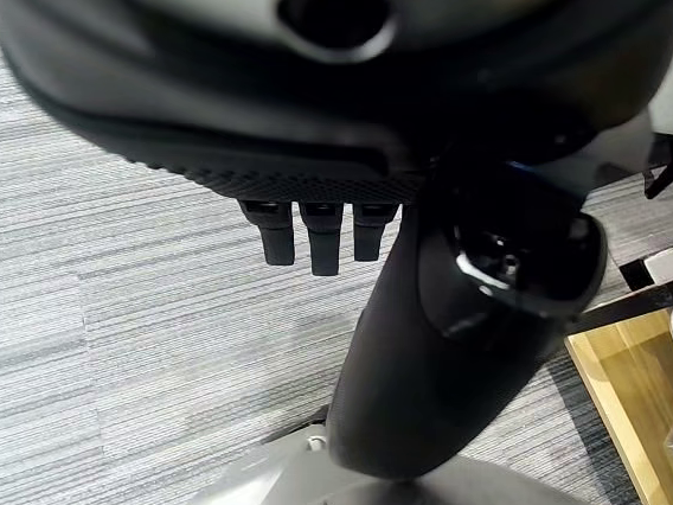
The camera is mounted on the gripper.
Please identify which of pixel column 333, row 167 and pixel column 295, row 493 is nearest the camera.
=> pixel column 333, row 167
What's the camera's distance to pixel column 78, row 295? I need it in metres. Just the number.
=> 0.547
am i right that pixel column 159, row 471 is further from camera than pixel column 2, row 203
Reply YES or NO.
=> NO
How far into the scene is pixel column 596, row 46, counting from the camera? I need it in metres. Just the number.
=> 0.042
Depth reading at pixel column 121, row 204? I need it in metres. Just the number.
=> 0.599
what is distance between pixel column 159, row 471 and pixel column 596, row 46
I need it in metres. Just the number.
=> 0.603
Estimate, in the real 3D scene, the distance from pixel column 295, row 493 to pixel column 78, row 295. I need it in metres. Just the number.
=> 0.535
